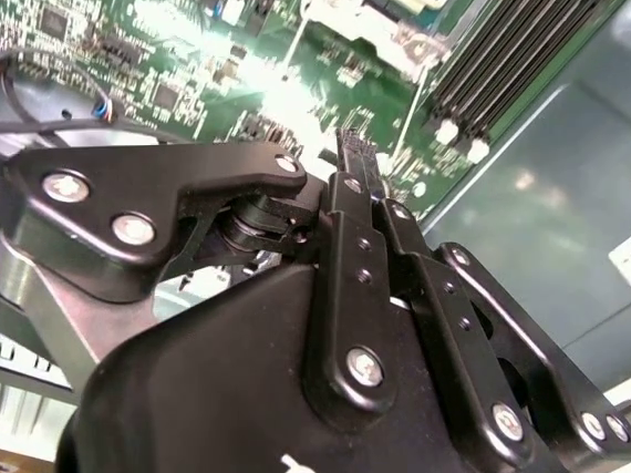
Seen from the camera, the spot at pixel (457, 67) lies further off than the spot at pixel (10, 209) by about 0.141 metres.
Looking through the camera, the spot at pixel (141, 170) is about 0.086 metres away.
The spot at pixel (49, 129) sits 0.221 metres from the camera.
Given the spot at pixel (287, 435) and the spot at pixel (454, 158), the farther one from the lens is the spot at pixel (454, 158).
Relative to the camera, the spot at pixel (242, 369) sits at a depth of 0.066 metres.
